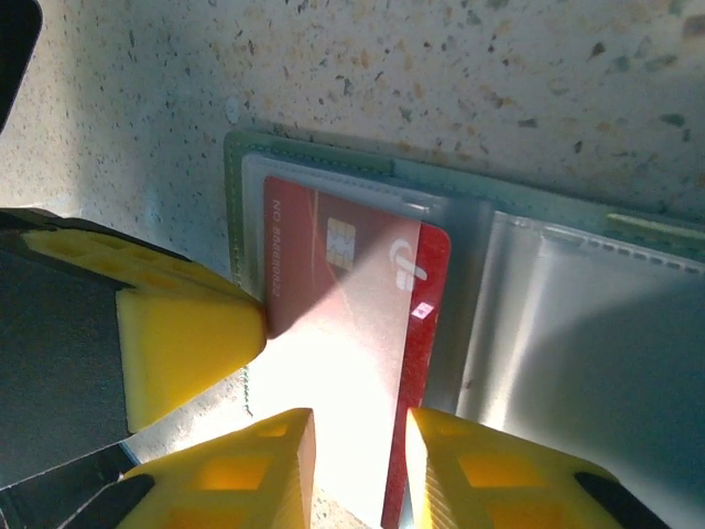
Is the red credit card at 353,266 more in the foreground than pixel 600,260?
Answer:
nope
